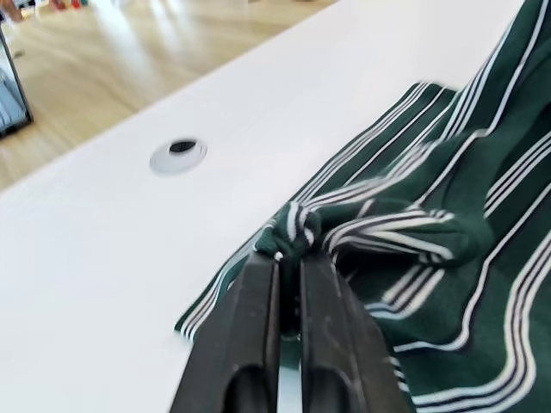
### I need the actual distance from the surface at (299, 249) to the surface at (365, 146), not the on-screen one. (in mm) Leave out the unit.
179

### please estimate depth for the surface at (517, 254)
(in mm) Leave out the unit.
150

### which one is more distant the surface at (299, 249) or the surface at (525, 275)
surface at (525, 275)

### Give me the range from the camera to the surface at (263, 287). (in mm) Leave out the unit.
68

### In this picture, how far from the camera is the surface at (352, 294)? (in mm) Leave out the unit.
69

